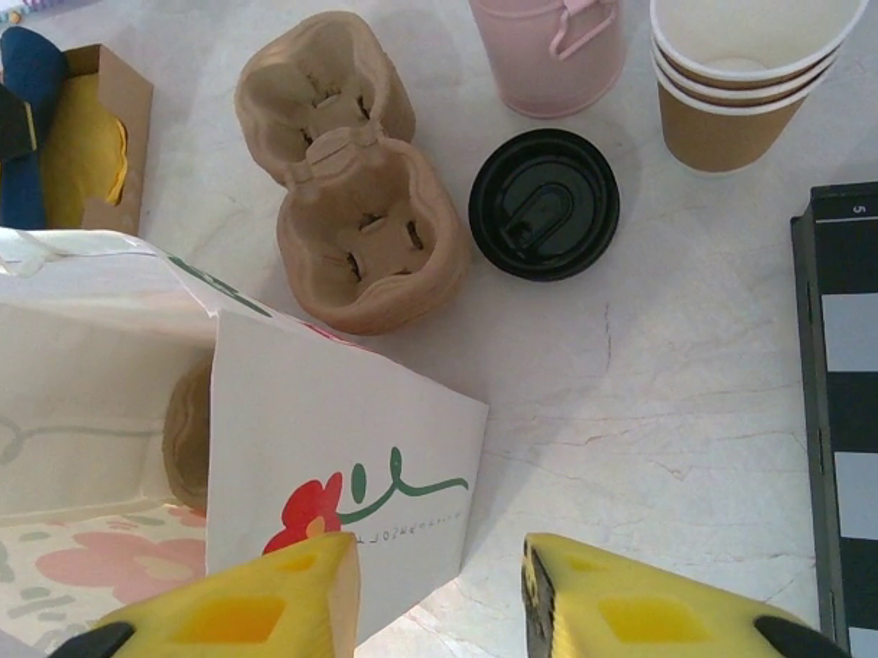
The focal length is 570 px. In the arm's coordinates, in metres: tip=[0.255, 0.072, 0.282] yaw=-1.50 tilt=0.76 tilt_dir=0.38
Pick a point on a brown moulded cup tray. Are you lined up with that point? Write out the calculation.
Brown moulded cup tray: at (344, 173)
Spot straight below the gripper: (565, 512)
Gap right in the picture ≈ -0.113 m
Gap up in the picture ≈ 0.203 m
Picture right, in the arm's axes = (cos(yaw), sin(yaw)) = (cos(-1.50), sin(-1.50)) = (0.071, -0.997)
Picture up, in the arm's axes = (-sin(yaw), cos(yaw)) = (0.997, 0.071)
Move = gap right × picture right + gap up × picture up = -0.113 × (0.071, -0.997) + 0.203 × (0.997, 0.071) = (0.194, 0.127) m
Target = tip + move = (0.255, 0.072) + (0.194, 0.127) = (0.449, 0.199) m
Distance to move = √(0.194² + 0.127²) = 0.232 m
Lined up (within 0.02 m)? 0.232 ≥ 0.02, so no
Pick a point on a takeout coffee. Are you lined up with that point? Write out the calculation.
Takeout coffee: at (543, 202)
Spot straight below the gripper: (565, 512)
Gap right in the picture ≈ 0.002 m
Gap up in the picture ≈ 0.189 m
Picture right, in the arm's axes = (cos(yaw), sin(yaw)) = (cos(-1.50), sin(-1.50)) = (0.071, -0.997)
Picture up, in the arm's axes = (-sin(yaw), cos(yaw)) = (0.997, 0.071)
Move = gap right × picture right + gap up × picture up = 0.002 × (0.071, -0.997) + 0.189 × (0.997, 0.071) = (0.189, 0.011) m
Target = tip + move = (0.255, 0.072) + (0.189, 0.011) = (0.444, 0.083) m
Distance to move = √(0.189² + 0.011²) = 0.189 m
Lined up (within 0.02 m)? 0.189 ≥ 0.02, so no
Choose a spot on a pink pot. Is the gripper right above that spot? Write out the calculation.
Pink pot: at (546, 56)
Spot straight below the gripper: (565, 512)
Gap right in the picture ≈ 0.013 m (as if seen from straight overhead; perspective puts the point's pixel left of the landing spot)
Gap up in the picture ≈ 0.266 m
Picture right, in the arm's axes = (cos(yaw), sin(yaw)) = (cos(-1.50), sin(-1.50)) = (0.071, -0.997)
Picture up, in the arm's axes = (-sin(yaw), cos(yaw)) = (0.997, 0.071)
Move = gap right × picture right + gap up × picture up = 0.013 × (0.071, -0.997) + 0.266 × (0.997, 0.071) = (0.266, 0.006) m
Target = tip + move = (0.255, 0.072) + (0.266, 0.006) = (0.521, 0.078) m
Distance to move = √(0.266² + 0.006²) = 0.266 m
Lined up (within 0.02 m)? 0.266 ≥ 0.02, so no
